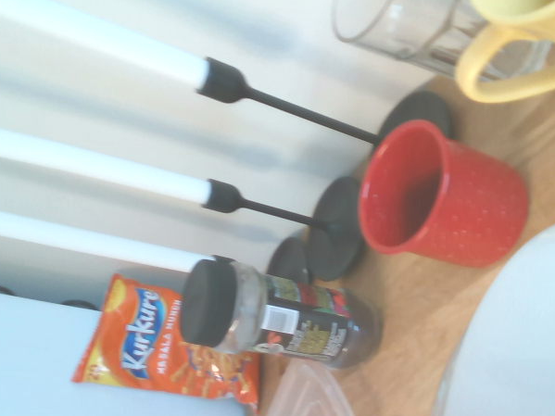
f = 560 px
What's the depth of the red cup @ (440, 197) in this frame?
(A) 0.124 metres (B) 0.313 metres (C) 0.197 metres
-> (B) 0.313 metres
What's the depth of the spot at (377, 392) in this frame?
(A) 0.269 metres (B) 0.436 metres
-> (B) 0.436 metres
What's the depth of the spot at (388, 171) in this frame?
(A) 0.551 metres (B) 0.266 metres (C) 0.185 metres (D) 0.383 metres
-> (D) 0.383 metres
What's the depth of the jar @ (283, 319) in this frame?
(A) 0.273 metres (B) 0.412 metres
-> (B) 0.412 metres
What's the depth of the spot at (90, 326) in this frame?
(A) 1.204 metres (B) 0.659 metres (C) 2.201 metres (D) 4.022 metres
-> (B) 0.659 metres
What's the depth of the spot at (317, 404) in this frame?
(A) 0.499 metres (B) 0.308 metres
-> (A) 0.499 metres
